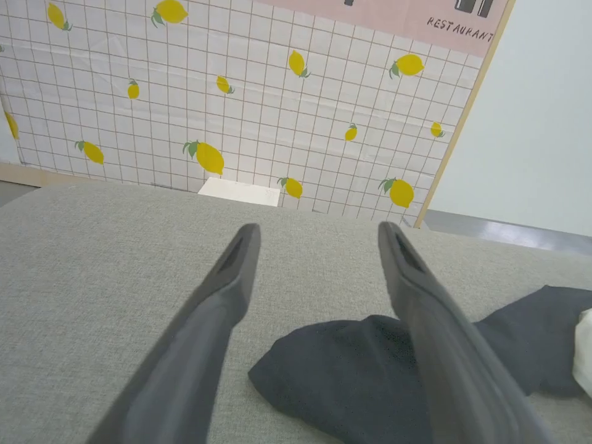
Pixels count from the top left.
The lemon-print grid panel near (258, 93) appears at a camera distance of eighty centimetres.
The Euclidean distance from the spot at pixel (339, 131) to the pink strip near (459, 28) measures thirty-eight centimetres.
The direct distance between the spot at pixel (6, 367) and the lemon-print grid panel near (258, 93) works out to seventy-five centimetres.
